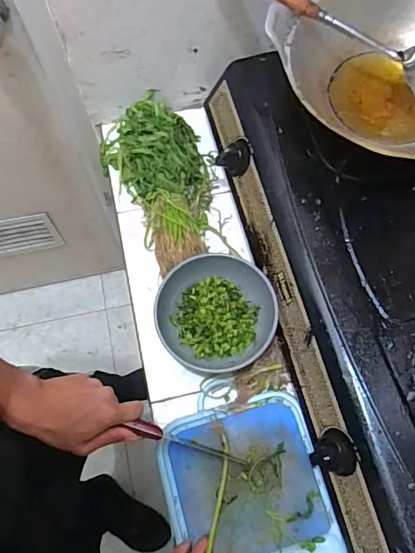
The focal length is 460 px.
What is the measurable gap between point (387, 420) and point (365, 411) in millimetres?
25

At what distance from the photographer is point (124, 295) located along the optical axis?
4.866ft

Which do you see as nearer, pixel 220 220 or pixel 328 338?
pixel 328 338

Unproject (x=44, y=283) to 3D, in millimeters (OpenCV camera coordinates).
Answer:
(-518, 26, 1486)

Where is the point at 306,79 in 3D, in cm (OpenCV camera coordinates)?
(13.4, -26.5, 61.7)

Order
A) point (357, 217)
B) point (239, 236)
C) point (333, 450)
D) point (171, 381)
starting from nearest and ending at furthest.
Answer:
point (333, 450), point (357, 217), point (171, 381), point (239, 236)

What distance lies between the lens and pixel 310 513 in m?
0.546

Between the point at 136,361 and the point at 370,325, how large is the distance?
0.975m

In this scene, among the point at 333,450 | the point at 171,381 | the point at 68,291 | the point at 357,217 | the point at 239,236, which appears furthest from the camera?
the point at 68,291

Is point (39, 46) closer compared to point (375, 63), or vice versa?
point (375, 63)

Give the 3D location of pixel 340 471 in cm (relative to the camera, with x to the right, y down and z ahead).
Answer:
(15.2, 22.3, 51.1)

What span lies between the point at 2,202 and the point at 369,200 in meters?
0.832

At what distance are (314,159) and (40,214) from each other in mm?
767

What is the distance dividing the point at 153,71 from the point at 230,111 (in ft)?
0.430

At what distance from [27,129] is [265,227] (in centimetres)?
51.4

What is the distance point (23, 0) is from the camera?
24.80 inches

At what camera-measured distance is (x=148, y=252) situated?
28.21 inches

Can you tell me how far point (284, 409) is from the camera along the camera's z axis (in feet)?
1.944

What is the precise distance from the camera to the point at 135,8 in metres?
0.603

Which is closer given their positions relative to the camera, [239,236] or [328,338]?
[328,338]

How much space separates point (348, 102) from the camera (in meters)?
0.621

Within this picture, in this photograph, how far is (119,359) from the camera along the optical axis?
1.415 m

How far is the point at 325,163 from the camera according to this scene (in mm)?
598
